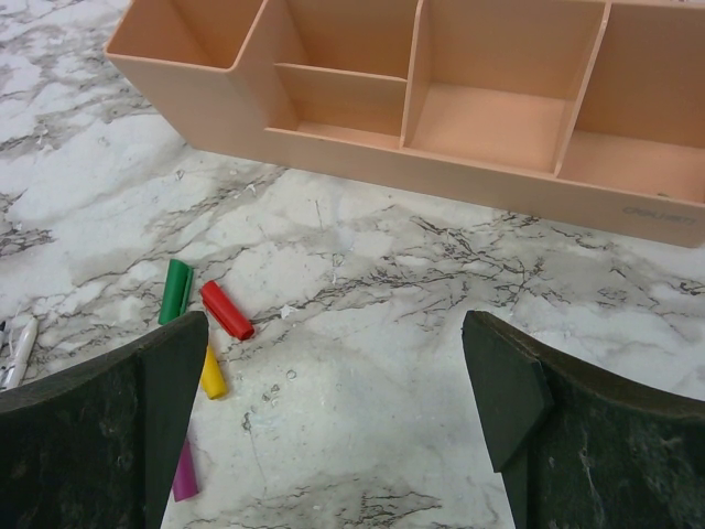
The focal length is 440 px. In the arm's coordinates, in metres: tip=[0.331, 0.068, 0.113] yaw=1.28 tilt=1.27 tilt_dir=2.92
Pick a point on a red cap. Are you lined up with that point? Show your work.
Red cap: pixel (216, 302)
Going straight down, the gripper lands at: (376, 364)
Gap right in the image ≈ -0.092 m
Gap up in the image ≈ 0.037 m
Image right, in the arm's axes = (cos(yaw), sin(yaw)) = (cos(1.28), sin(1.28)) = (0.287, 0.958)
Image up, in the arm's axes = (-sin(yaw), cos(yaw)) = (-0.958, 0.287)
Move = gap right × image right + gap up × image up = -0.092 × (0.287, 0.958) + 0.037 × (-0.958, 0.287) = (-0.062, -0.078) m
Goal = tip + move = (0.331, 0.068) + (-0.062, -0.078) = (0.269, -0.010) m
Length of the move = √((-0.062)² + (-0.078)²) = 0.100 m
Lined up (within 0.02 m)? 0.100 ≥ 0.02, so no
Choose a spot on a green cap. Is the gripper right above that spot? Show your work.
Green cap: pixel (180, 276)
Going straight down, the gripper lands at: (376, 364)
Gap right in the image ≈ -0.119 m
Gap up in the image ≈ 0.057 m
Image right, in the arm's axes = (cos(yaw), sin(yaw)) = (cos(1.28), sin(1.28)) = (0.287, 0.958)
Image up, in the arm's axes = (-sin(yaw), cos(yaw)) = (-0.958, 0.287)
Move = gap right × image right + gap up × image up = -0.119 × (0.287, 0.958) + 0.057 × (-0.958, 0.287) = (-0.089, -0.098) m
Goal = tip + move = (0.331, 0.068) + (-0.089, -0.098) = (0.242, -0.030) m
Length of the move = √((-0.089)² + (-0.098)²) = 0.132 m
Lined up (within 0.02 m)? 0.132 ≥ 0.02, so no
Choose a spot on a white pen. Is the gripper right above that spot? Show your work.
White pen: pixel (18, 363)
Going straight down, the gripper lands at: (376, 364)
Gap right in the image ≈ -0.230 m
Gap up in the image ≈ 0.008 m
Image right, in the arm's axes = (cos(yaw), sin(yaw)) = (cos(1.28), sin(1.28)) = (0.287, 0.958)
Image up, in the arm's axes = (-sin(yaw), cos(yaw)) = (-0.958, 0.287)
Move = gap right × image right + gap up × image up = -0.230 × (0.287, 0.958) + 0.008 × (-0.958, 0.287) = (-0.074, -0.218) m
Goal = tip + move = (0.331, 0.068) + (-0.074, -0.218) = (0.257, -0.150) m
Length of the move = √((-0.074)² + (-0.218)²) = 0.230 m
Lined up (within 0.02 m)? 0.230 ≥ 0.02, so no
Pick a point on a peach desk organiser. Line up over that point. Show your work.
Peach desk organiser: pixel (552, 109)
Going straight down, the gripper lands at: (376, 364)
Gap right in the image ≈ 0.107 m
Gap up in the image ≈ 0.130 m
Image right, in the arm's axes = (cos(yaw), sin(yaw)) = (cos(1.28), sin(1.28)) = (0.287, 0.958)
Image up, in the arm's axes = (-sin(yaw), cos(yaw)) = (-0.958, 0.287)
Move = gap right × image right + gap up × image up = 0.107 × (0.287, 0.958) + 0.130 × (-0.958, 0.287) = (-0.094, 0.140) m
Goal = tip + move = (0.331, 0.068) + (-0.094, 0.140) = (0.237, 0.208) m
Length of the move = √((-0.094)² + 0.140²) = 0.169 m
Lined up before the move (within 0.02 m)? 0.169 ≥ 0.02, so no
